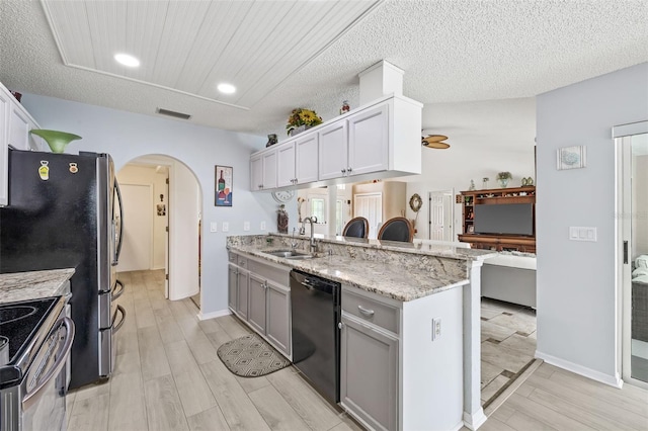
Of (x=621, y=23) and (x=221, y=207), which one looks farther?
(x=221, y=207)

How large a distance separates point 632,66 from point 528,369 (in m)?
2.53

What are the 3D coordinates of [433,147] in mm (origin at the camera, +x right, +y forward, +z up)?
(1830, 4699, 1138)

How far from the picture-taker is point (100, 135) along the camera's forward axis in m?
3.04

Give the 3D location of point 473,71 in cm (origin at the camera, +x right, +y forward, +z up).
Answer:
(119, 225, 115)

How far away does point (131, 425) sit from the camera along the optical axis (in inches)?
70.6

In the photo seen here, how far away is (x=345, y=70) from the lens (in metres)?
2.24

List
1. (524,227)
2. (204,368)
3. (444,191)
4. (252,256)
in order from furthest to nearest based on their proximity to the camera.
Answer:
1. (444,191)
2. (524,227)
3. (252,256)
4. (204,368)

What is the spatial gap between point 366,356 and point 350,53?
201 cm

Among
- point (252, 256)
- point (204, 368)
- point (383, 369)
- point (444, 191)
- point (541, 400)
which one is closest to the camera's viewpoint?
point (383, 369)

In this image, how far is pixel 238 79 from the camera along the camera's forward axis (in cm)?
244

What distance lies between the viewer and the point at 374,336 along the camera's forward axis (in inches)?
63.8

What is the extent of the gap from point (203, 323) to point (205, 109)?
100.0 inches

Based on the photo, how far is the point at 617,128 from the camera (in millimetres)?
2193

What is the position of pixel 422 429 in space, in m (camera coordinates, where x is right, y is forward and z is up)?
(0.55, 1.57, -1.19)

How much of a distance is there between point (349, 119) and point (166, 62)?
148 centimetres

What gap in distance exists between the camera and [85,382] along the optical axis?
2.17 metres

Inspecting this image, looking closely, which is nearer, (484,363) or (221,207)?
(484,363)

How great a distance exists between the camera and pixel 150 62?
2.14 meters

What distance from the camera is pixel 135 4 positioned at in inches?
60.9

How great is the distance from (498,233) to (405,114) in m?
5.20

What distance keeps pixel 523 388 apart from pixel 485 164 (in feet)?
19.1

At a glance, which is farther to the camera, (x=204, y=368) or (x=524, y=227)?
(x=524, y=227)
